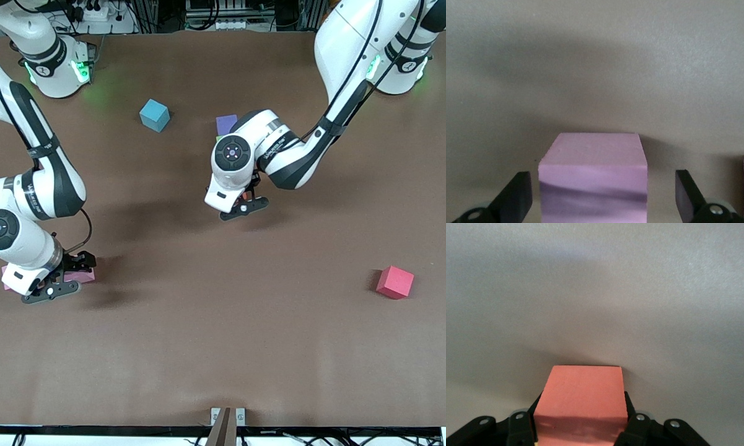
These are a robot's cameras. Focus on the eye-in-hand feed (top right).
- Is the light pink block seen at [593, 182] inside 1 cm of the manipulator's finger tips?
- Nope
